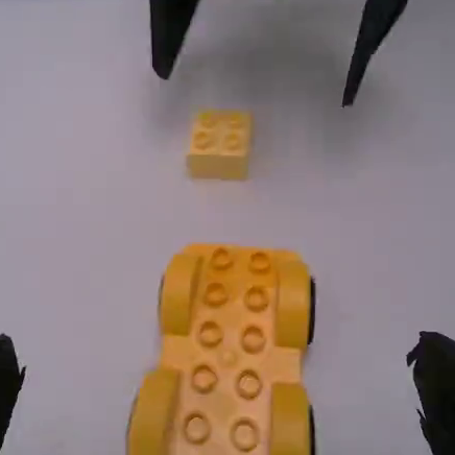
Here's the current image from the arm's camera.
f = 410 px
> Is the separation between the block @ (x=219, y=151) and the tool tip below 24 cm?
yes
